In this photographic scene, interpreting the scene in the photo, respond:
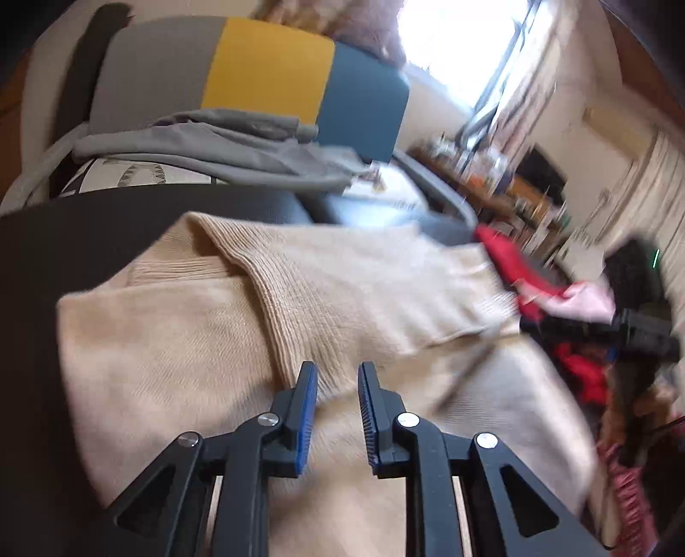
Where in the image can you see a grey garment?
(214, 146)

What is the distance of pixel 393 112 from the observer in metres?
0.843

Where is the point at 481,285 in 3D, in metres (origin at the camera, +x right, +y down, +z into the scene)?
(0.191, -0.018, 0.310)

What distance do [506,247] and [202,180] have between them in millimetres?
703

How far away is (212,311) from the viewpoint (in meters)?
0.150

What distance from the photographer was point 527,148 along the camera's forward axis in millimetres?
1596

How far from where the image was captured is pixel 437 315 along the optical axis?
213 mm

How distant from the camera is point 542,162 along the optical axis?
166.4 centimetres

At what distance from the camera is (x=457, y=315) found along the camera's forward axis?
0.736 ft

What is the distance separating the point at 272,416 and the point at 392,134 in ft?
3.657

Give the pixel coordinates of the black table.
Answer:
[86,240]

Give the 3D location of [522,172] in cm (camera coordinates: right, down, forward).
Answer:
(173.5, -117.6, 179.4)

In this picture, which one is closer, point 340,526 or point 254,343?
point 340,526

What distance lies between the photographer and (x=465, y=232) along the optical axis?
530mm

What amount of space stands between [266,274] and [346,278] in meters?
0.063

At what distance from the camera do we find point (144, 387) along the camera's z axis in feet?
0.339

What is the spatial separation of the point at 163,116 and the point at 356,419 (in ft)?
2.835

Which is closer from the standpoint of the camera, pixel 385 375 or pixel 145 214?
pixel 385 375

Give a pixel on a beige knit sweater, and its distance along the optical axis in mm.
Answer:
(343, 291), 188 mm

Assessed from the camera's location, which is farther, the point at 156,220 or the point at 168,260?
the point at 156,220
